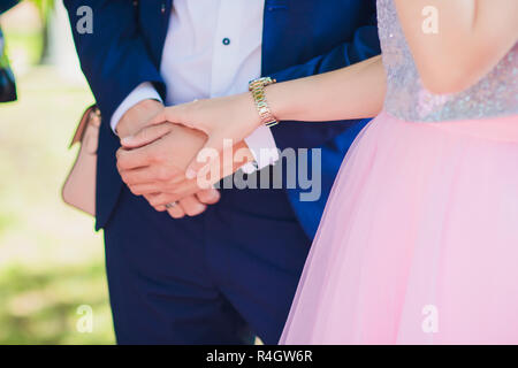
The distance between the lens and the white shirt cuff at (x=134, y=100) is 1.374 metres.
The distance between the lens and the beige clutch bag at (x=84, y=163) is 1.548 metres.
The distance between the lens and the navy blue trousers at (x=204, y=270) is 1.433 metres.
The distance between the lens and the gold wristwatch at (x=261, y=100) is 1.262 metres.
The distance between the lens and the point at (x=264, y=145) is 1.310 metres.
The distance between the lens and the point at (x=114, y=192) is 1.466 metres.
